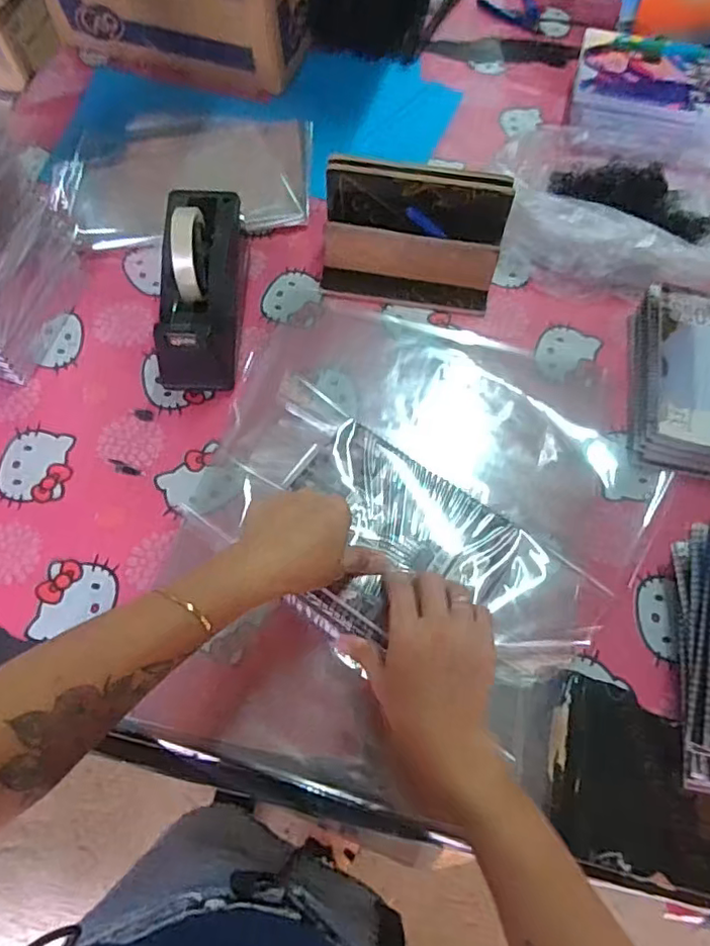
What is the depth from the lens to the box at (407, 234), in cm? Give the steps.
Edges: (325, 222), (500, 244)
Actual size across the line of sight ~ 19.6 cm
Size in the image = sqrt((500 - 325)**2 + (244 - 222)**2) = 176 px
Focal length ~ 610 px
Distance = focal length * actual size / size in the image = 610 * 19.6 / 176 = 67.9 cm
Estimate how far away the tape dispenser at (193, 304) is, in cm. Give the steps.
Edges: (210, 191), (191, 391)
Actual size across the line of sight ~ 21.2 cm
Size in the image = sqrt((210 - 191)**2 + (391 - 191)**2) = 201 px
Distance = focal length * actual size / size in the image = 610 * 21.2 / 201 = 64.3 cm
